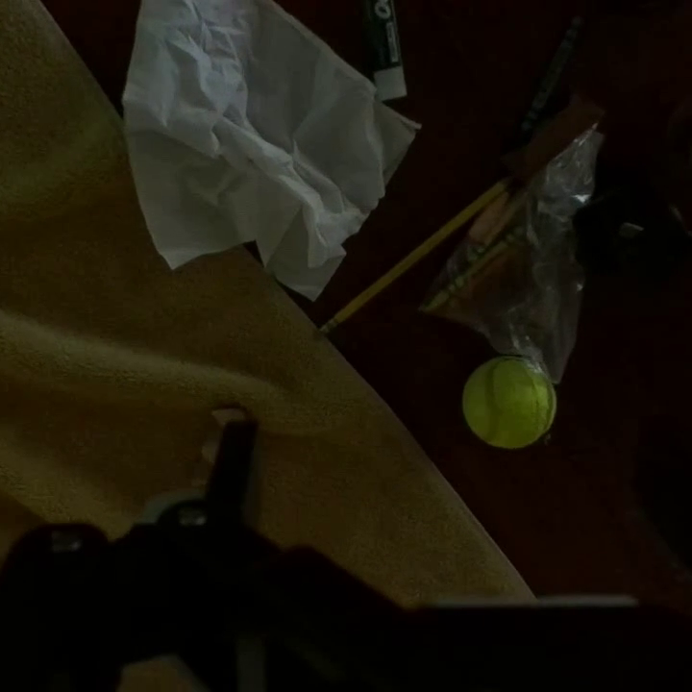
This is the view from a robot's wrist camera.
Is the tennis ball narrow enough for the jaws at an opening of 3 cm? no
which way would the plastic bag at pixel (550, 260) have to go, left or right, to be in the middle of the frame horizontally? left
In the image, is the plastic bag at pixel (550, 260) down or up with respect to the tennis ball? up
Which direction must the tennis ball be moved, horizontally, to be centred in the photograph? left
